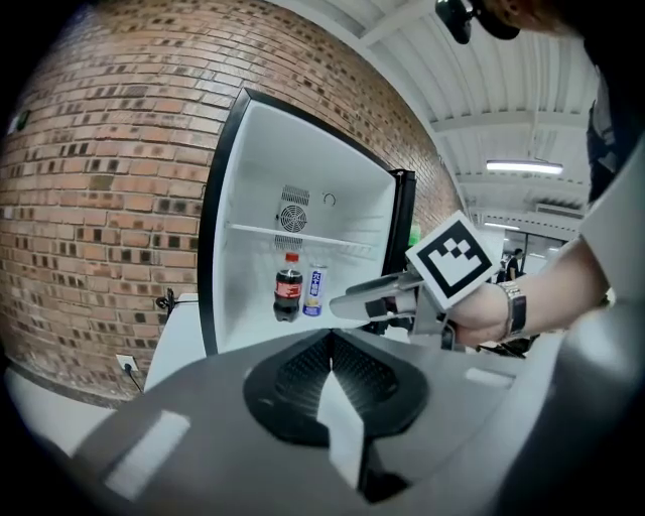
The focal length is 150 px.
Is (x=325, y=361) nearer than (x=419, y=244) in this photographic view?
Yes

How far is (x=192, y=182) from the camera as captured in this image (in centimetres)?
39.0

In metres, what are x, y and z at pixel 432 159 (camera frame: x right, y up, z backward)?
(1.270, 1.132, -1.398)

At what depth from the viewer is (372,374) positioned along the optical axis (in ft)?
0.221

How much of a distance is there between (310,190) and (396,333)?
1.797 ft

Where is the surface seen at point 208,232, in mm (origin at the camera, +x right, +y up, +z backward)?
(-154, 31, -171)

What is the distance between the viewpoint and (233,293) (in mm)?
380

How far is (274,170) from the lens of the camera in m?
0.383

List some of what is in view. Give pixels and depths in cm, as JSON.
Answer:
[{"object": "red cap", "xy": [292, 257], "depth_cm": 32.5}]

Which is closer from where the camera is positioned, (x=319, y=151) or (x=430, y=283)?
(x=430, y=283)

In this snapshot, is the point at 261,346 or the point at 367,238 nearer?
the point at 261,346

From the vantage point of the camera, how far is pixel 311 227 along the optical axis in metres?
0.485

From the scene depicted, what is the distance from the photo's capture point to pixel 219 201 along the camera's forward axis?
17.2cm

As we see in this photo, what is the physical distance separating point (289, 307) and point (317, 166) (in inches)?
13.70

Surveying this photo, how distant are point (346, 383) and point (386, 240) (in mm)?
359

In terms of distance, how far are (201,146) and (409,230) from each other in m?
0.720

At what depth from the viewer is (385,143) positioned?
0.880 metres

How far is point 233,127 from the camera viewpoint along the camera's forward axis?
15.6cm
